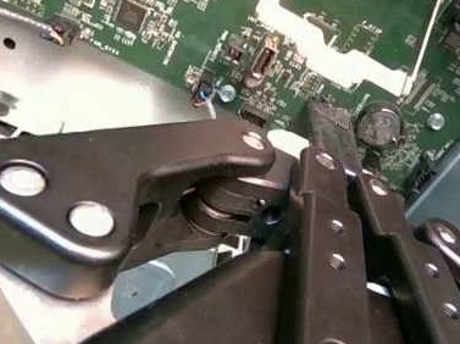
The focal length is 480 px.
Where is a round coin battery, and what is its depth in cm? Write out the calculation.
Position in the image: (382, 122)
Endpoints: (376, 146), (381, 101)
Apparent span = sqrt((381 - 376)**2 + (146 - 101)**2) = 45 px
Real span ~ 2.2 cm
Depth = focal length * real span / apparent span = 480 * 2.2 / 45 = 23.5 cm
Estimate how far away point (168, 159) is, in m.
0.093
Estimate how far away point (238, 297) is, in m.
0.074
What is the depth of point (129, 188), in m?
0.080
